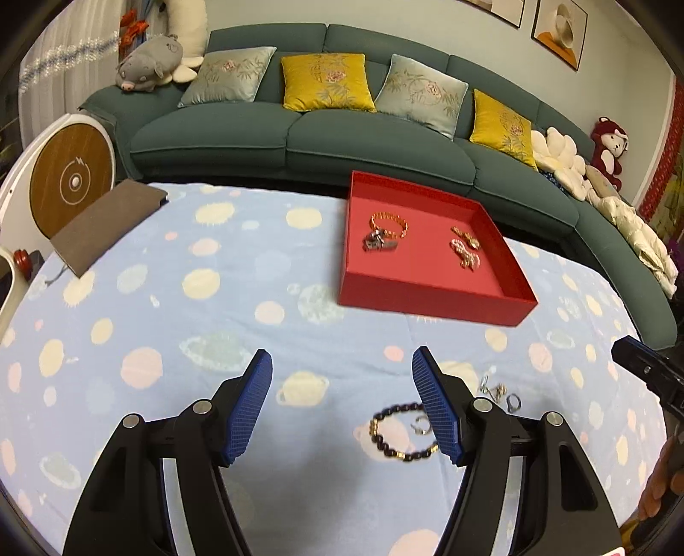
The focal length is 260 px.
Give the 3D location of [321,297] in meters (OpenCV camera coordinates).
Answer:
(-0.023, 0.011, 0.276)

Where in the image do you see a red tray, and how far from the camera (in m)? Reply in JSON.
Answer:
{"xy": [431, 295], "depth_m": 0.254}

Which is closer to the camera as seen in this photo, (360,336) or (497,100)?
(360,336)

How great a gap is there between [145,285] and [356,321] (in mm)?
243

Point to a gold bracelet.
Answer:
[388, 223]

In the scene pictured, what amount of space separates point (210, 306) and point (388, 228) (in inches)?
10.50

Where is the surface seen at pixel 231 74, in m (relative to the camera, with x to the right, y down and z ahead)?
(-0.519, -0.989, 0.847)

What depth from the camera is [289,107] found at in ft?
3.05

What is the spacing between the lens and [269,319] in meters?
0.25

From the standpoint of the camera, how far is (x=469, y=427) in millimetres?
67

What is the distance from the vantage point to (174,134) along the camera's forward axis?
723 mm

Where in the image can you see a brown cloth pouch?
(107, 225)

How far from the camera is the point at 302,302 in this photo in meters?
0.27

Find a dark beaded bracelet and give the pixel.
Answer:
[395, 440]

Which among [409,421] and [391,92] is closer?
[409,421]

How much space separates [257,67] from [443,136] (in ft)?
3.12

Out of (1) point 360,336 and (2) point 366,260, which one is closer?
(1) point 360,336

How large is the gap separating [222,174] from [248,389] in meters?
1.01

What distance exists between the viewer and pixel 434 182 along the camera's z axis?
34.11 inches

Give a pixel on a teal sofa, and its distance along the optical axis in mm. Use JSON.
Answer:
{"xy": [299, 137], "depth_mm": 785}

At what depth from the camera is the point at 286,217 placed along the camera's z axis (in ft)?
1.19

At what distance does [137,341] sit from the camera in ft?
0.65
